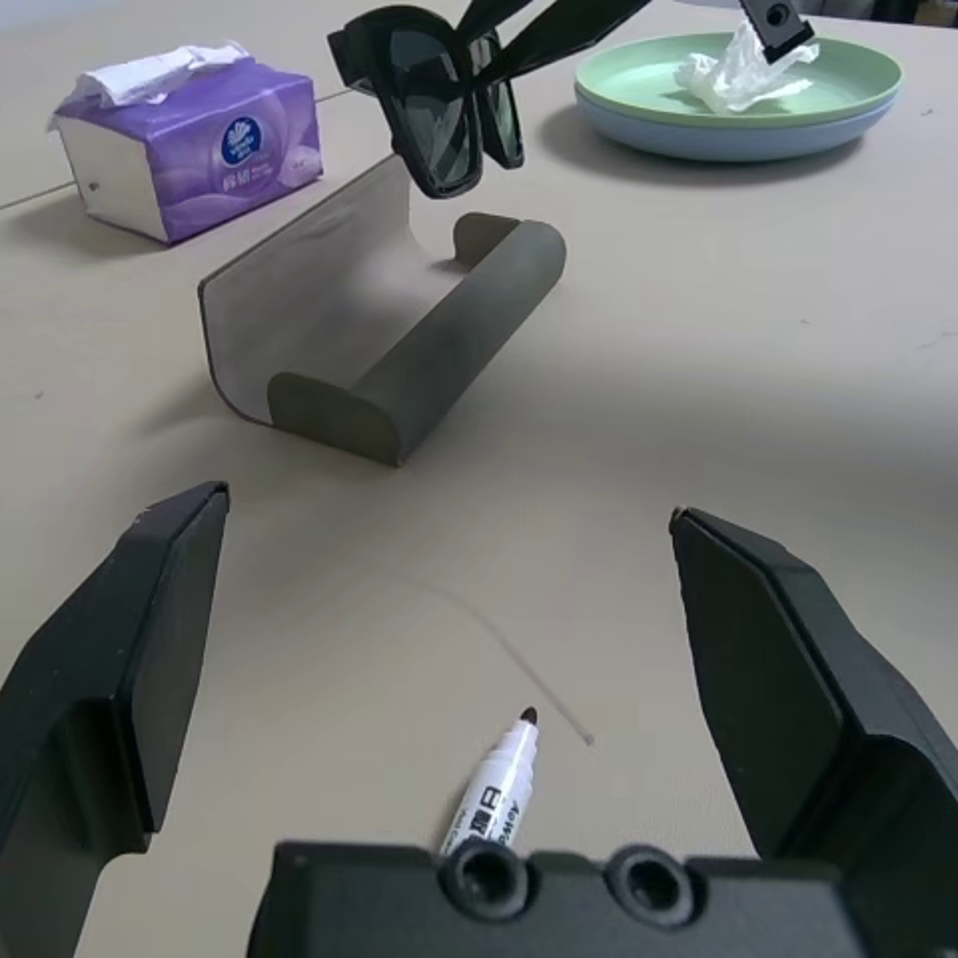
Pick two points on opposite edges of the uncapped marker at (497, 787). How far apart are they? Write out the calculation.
Actual size ~ 1.4 cm
Edges: (474, 777), (529, 801)
Apparent size = sqrt((529 - 474)**2 + (801 - 777)**2) = 60 px
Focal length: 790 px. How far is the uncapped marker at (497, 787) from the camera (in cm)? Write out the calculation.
Distance from the camera = focal length * actual size / apparent size = 790 * 1.4 / 60 = 18.4 cm
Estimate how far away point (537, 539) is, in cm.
25.8
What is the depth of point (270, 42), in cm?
80.0
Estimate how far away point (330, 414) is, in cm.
28.8
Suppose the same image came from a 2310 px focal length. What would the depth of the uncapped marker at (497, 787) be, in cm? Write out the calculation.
Distance from the camera = focal length * actual size / apparent size = 2310 * 1.4 / 60 = 53.9 cm
